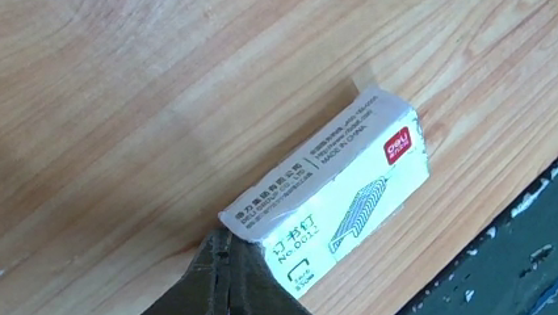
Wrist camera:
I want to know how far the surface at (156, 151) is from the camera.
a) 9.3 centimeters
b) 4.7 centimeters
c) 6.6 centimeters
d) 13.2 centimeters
d

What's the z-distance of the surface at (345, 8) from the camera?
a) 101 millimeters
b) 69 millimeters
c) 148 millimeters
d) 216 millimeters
c

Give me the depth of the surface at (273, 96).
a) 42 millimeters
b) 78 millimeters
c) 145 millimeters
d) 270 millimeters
c

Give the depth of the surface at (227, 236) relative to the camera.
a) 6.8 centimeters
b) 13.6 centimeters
b

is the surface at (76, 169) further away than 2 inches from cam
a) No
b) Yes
b

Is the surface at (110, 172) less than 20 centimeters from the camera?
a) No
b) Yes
b

